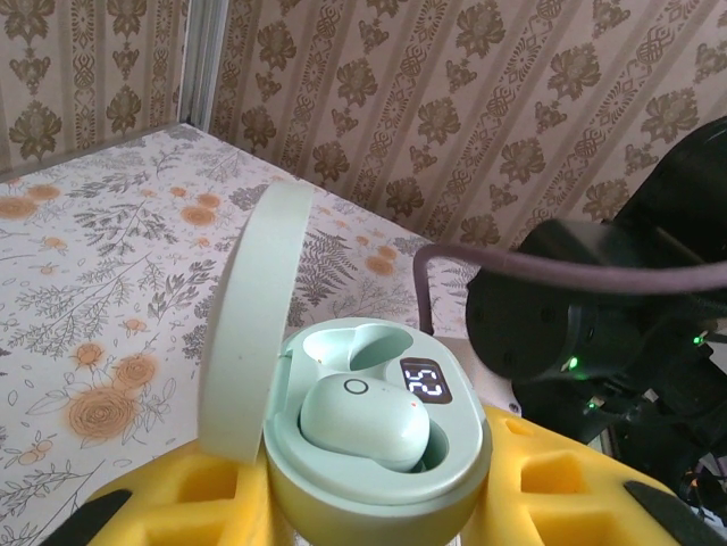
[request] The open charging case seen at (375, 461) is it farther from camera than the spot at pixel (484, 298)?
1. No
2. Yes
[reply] 1.
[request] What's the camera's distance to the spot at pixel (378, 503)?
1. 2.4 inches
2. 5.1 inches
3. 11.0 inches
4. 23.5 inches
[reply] 1.
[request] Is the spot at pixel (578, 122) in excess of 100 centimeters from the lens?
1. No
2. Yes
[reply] 1.
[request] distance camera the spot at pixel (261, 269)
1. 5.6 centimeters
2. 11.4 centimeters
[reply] 1.
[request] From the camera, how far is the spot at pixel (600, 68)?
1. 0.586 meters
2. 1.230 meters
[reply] 1.
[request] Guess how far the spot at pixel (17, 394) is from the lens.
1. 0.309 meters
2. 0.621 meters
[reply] 1.
